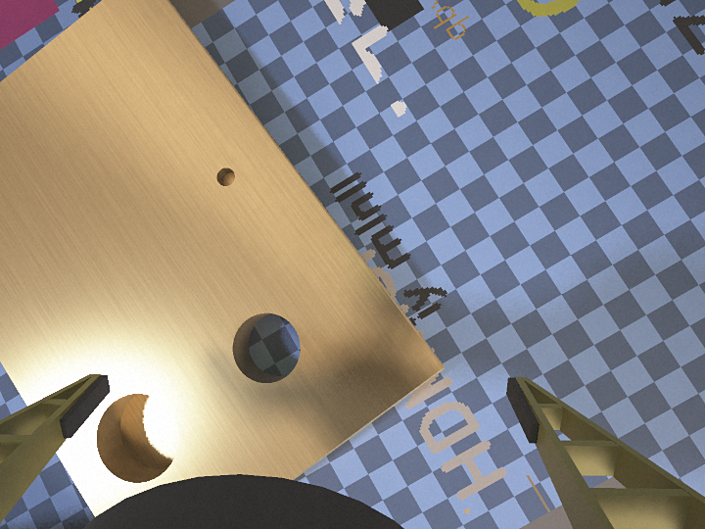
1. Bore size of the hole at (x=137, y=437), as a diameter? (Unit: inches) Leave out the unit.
1
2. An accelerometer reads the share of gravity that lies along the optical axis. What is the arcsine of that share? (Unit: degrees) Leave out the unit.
82
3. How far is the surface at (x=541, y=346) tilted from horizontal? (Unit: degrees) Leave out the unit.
0
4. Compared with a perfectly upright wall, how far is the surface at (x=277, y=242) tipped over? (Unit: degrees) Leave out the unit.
90
